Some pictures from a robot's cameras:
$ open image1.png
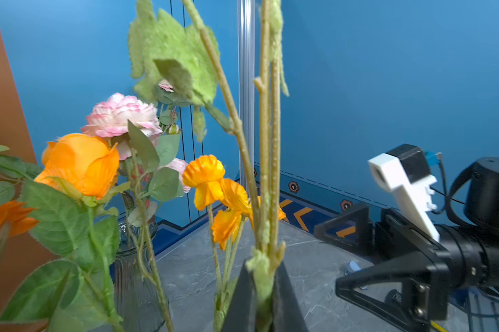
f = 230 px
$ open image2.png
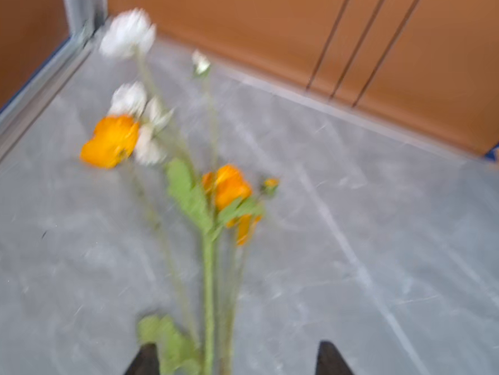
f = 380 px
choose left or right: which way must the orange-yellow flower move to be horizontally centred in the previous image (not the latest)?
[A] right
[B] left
A

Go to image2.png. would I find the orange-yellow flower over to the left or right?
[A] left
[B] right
A

